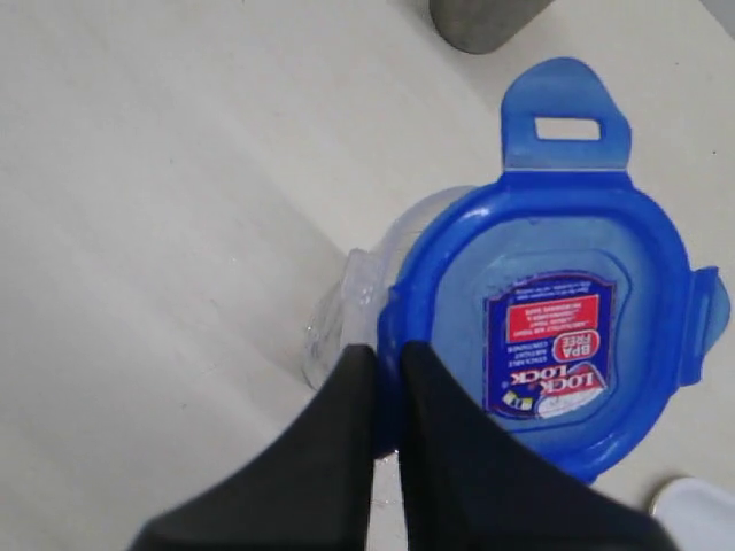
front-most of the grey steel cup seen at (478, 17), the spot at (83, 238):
the spot at (83, 238)
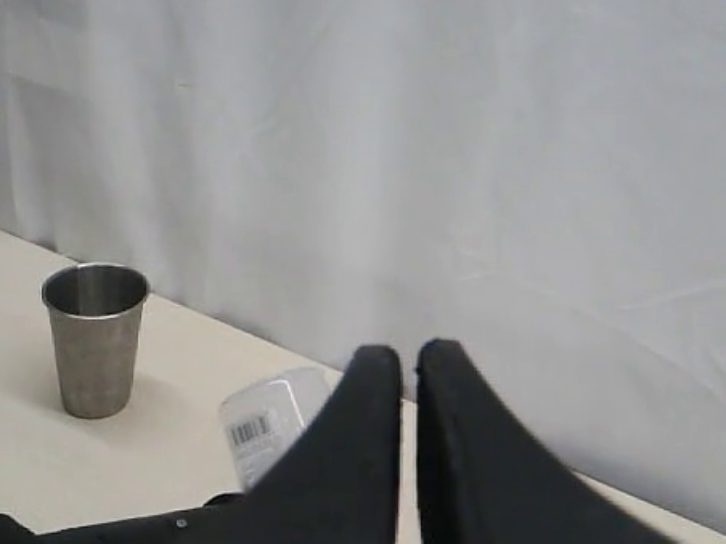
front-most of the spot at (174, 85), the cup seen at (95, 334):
the cup seen at (95, 334)
